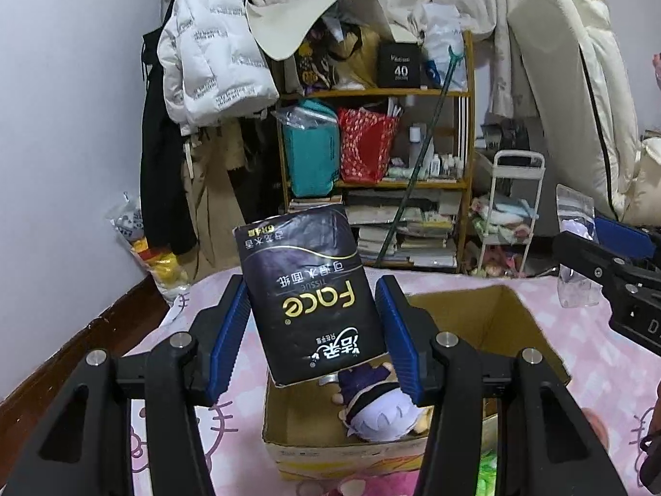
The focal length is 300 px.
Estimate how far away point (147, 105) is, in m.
0.880
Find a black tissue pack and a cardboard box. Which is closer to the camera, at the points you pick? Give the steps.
Black tissue pack: pixel (316, 316), depth ≈ 10.1 cm
Cardboard box: pixel (308, 426), depth ≈ 24.4 cm
Comparison: 10.1 < 24.4
Closer to the camera: black tissue pack
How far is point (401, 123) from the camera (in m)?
1.092
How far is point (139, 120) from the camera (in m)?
1.031
